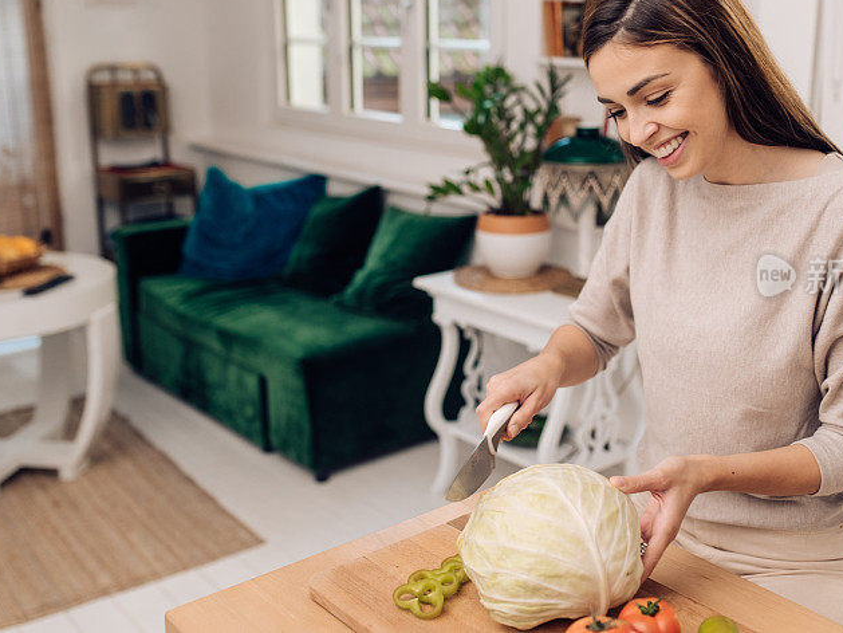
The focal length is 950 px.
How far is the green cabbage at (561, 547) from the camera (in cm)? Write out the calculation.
Edge pixels: (457, 544), (641, 544)
Actual span ≈ 18.8 cm
Apparent span = 641 − 457 = 184 px
Distance from the camera = focal length × actual span ÷ apparent span = 950 × 18.8 ÷ 184 = 97.1 cm
